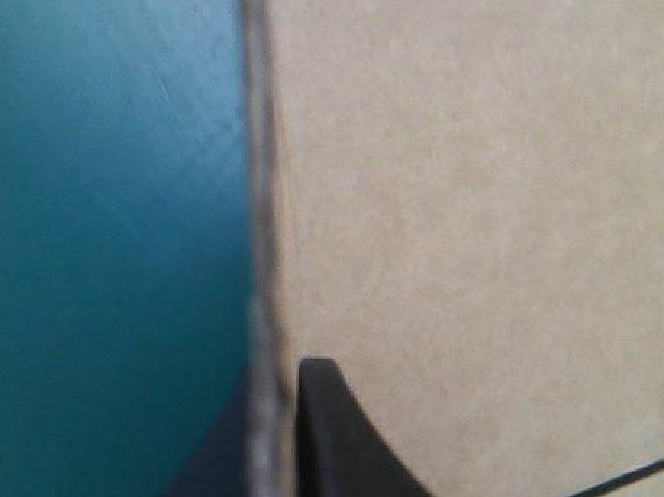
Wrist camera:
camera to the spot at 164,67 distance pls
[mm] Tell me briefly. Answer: The camera sees the spot at 164,67 at a depth of 235 mm.
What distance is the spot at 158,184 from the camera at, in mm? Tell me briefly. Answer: From the lens, the spot at 158,184 is about 238 mm away.
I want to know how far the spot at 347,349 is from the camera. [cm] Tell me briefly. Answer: The spot at 347,349 is at a depth of 24.2 cm.
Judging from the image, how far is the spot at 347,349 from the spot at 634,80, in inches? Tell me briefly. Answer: The straight-line distance between the spot at 347,349 and the spot at 634,80 is 5.1 in.
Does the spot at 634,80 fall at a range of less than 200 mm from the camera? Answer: no
